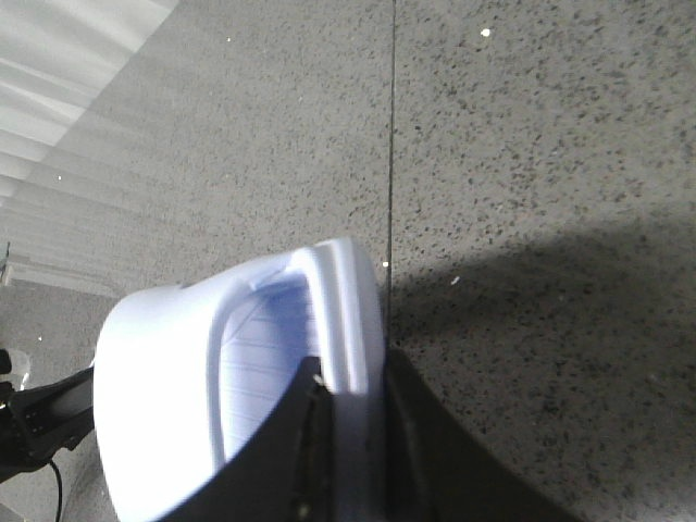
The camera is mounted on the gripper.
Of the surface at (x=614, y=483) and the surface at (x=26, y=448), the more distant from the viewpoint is the surface at (x=26, y=448).
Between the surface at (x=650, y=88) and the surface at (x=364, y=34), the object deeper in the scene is the surface at (x=364, y=34).
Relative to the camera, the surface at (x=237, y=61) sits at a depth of 50 cm.
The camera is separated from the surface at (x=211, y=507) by 6 cm.
